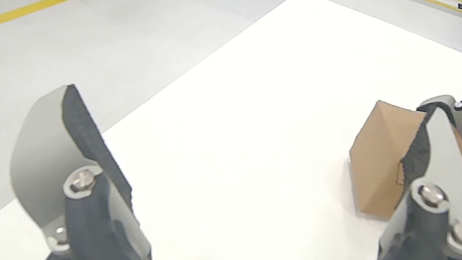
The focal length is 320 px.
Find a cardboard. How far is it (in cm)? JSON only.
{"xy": [382, 142], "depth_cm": 29.4}
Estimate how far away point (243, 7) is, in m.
2.084
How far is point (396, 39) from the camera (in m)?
0.655
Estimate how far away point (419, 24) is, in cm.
234.4
